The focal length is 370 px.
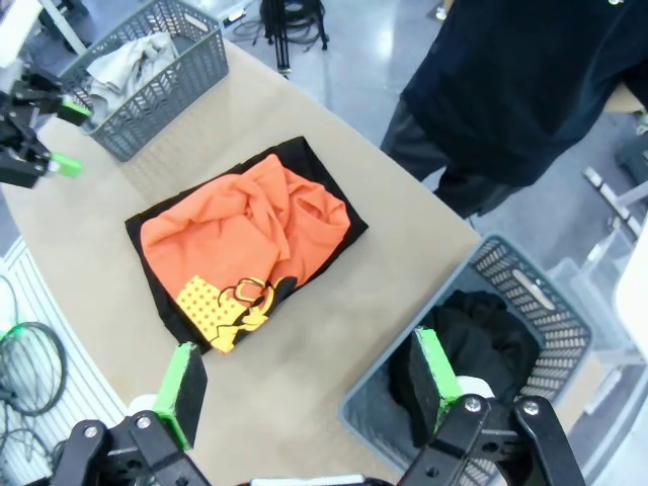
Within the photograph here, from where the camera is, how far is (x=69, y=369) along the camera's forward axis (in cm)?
64.8

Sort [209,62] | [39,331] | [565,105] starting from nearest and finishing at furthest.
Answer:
[565,105] → [209,62] → [39,331]

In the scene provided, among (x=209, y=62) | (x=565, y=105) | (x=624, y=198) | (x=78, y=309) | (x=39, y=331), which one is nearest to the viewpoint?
(x=565, y=105)

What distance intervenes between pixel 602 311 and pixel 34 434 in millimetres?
2001

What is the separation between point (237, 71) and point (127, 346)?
1.781 ft

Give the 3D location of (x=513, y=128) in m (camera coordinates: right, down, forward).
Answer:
(0.317, -0.205, 0.532)

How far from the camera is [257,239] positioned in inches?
18.89

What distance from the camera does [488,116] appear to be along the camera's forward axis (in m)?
0.55

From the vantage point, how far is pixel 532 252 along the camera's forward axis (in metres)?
1.46

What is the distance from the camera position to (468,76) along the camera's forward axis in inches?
20.51

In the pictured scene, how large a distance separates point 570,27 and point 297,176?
1.443 ft

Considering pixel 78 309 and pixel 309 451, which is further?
pixel 78 309

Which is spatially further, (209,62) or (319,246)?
(209,62)

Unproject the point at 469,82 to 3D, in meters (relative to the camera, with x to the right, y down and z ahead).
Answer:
(0.240, -0.277, 0.528)

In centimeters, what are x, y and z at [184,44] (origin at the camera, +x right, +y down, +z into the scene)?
(-29.9, -45.0, 67.2)

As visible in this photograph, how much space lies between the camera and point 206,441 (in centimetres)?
48.7

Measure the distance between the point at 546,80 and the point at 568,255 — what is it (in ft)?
4.44

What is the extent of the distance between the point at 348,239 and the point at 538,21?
16.38 inches

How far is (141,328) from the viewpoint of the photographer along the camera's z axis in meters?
0.53

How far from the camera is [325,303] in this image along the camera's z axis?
53.7 cm

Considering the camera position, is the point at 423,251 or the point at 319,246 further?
the point at 423,251

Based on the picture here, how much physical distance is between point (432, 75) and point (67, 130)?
29.84 inches

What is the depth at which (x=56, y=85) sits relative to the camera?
286 mm
